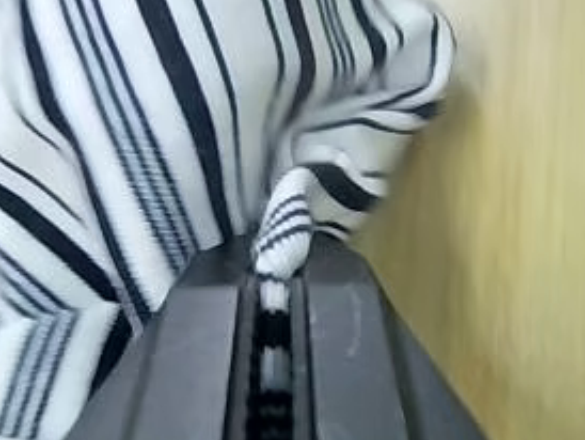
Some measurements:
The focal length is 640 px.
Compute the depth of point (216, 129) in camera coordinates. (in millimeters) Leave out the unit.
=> 96
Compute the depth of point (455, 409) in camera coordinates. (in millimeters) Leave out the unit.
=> 64
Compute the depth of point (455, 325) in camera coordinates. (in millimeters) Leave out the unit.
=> 108
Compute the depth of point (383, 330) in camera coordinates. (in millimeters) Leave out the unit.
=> 70
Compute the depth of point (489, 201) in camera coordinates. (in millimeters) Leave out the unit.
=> 115
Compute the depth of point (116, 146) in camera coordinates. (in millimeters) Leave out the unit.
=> 98
